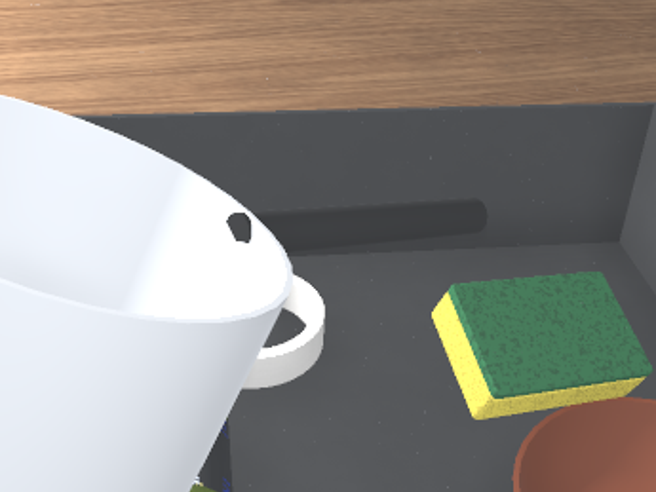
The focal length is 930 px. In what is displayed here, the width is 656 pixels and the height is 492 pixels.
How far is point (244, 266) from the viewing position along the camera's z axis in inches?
17.38

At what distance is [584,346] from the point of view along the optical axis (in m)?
0.50

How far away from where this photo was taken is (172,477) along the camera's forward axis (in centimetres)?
36.2

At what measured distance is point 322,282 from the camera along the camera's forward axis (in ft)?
2.17

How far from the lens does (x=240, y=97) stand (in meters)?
0.90

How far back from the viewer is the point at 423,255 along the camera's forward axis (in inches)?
27.27

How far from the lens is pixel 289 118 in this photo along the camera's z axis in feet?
2.03

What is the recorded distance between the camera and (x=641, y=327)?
63.3 cm
